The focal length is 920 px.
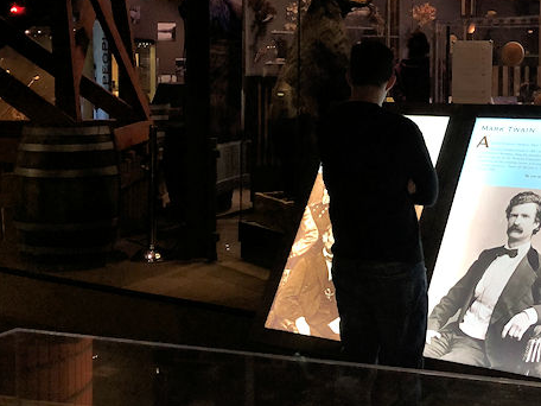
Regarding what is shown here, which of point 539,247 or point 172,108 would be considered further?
point 172,108

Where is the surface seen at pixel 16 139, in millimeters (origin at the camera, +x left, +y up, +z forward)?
(1687, 437, 6421)

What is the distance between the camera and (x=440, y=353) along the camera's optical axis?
3150mm

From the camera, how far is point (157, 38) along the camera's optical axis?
1242cm

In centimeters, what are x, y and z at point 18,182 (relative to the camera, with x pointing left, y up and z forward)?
(156, 14, 601)

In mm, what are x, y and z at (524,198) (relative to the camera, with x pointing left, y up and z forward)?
(-885, 11, 3129)

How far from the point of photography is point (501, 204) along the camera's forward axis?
3186 mm

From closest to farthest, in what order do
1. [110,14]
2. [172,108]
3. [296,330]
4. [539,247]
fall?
[539,247]
[296,330]
[110,14]
[172,108]

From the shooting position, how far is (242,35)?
831 cm

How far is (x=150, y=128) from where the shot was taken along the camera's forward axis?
6464mm

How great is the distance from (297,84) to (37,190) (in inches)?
67.2

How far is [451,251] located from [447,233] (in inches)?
2.8

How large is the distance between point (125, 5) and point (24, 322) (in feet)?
8.22

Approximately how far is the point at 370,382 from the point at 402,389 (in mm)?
71

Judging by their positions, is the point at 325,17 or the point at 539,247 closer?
the point at 539,247

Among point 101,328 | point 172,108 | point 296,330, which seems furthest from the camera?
point 172,108

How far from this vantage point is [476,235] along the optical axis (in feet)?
10.5

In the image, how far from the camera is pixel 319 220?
149 inches

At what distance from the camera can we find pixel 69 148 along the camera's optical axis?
5782 mm

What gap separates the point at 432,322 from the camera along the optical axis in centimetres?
322

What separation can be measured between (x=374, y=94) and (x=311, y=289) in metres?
1.02

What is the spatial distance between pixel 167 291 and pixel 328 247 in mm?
1799
